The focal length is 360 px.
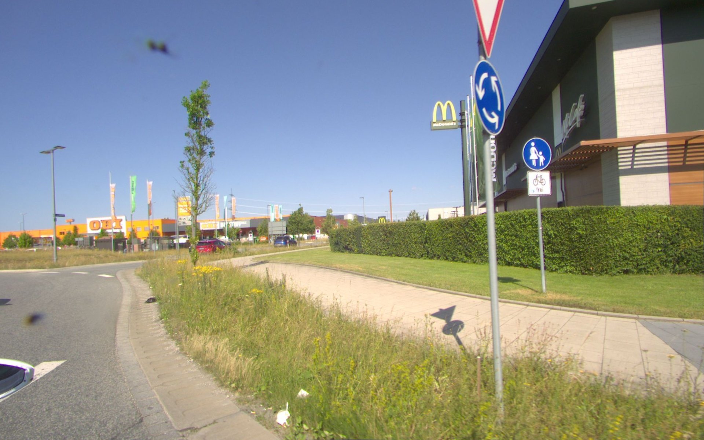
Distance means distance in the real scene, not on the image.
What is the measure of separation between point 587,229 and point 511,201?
28.4 metres

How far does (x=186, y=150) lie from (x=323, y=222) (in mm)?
43457

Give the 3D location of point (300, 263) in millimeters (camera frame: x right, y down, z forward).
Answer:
(-2155, 1464, 15021)

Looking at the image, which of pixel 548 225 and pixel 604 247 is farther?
pixel 548 225

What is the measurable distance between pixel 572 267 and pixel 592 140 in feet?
31.0

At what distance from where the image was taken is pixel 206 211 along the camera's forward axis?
474 inches

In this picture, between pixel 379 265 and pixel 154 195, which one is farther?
pixel 154 195

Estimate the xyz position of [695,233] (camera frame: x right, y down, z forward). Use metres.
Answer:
(7.89, 0.15, 8.27)

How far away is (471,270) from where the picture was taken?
1097 cm

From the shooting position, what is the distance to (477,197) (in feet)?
82.3

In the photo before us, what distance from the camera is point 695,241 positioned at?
27.1ft

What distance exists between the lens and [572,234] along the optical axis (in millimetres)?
9376

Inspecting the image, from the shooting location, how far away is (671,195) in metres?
13.2

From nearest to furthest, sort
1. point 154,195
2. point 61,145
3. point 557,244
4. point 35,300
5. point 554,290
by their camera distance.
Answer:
point 554,290 < point 35,300 < point 557,244 < point 61,145 < point 154,195

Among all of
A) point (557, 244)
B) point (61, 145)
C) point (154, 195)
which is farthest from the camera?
point (154, 195)

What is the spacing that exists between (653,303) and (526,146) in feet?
10.9

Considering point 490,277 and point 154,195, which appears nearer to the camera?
point 490,277

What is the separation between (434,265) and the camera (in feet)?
41.5

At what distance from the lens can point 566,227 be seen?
9.51 m

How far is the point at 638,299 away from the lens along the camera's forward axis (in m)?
6.38

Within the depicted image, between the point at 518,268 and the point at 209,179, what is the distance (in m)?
10.4

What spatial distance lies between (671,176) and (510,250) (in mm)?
7555

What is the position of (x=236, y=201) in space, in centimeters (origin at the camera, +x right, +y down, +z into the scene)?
(-2344, -492, 7280)
